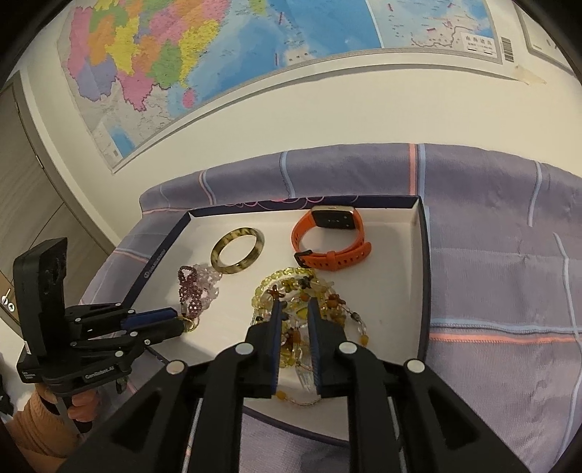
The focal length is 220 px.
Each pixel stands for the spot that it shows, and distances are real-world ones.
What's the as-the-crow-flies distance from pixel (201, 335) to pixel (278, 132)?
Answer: 26.2cm
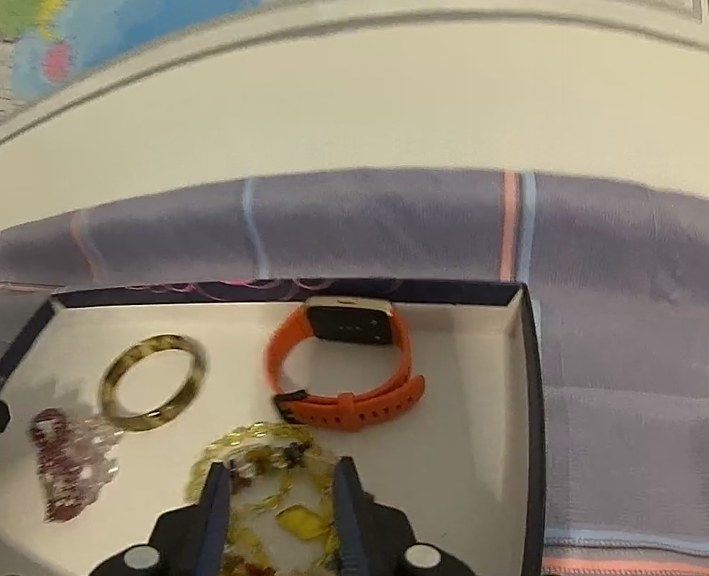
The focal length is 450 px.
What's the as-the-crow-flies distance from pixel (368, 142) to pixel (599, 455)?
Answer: 20.8cm
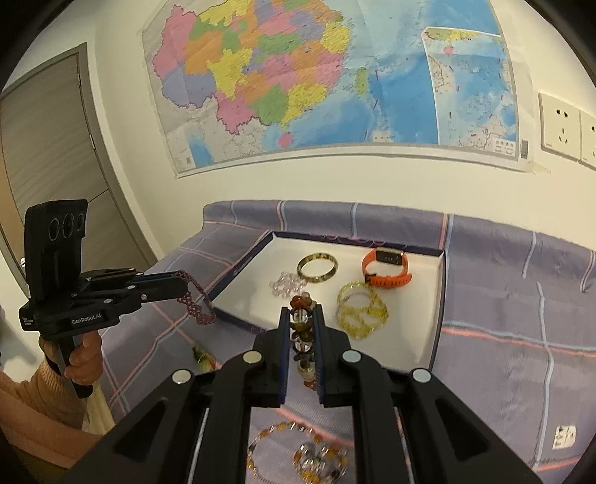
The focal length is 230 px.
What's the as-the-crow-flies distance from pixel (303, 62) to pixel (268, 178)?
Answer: 27.2cm
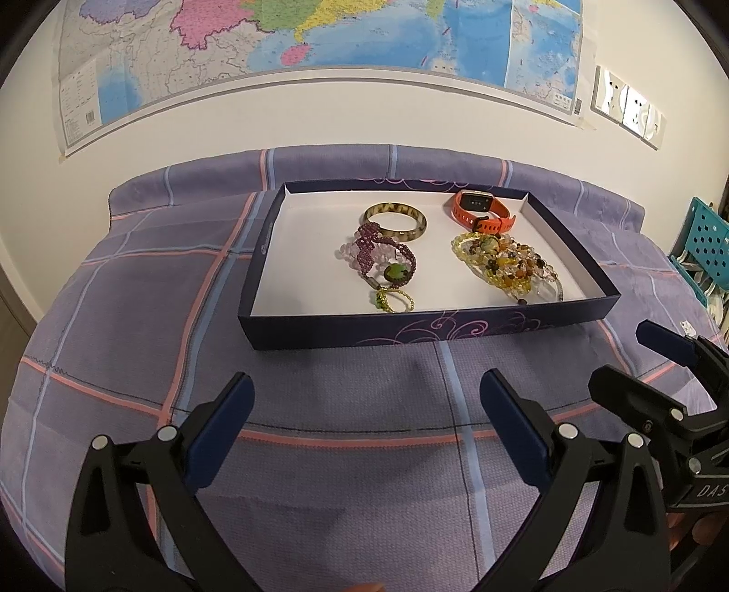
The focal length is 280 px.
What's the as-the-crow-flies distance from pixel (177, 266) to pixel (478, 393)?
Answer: 26.1cm
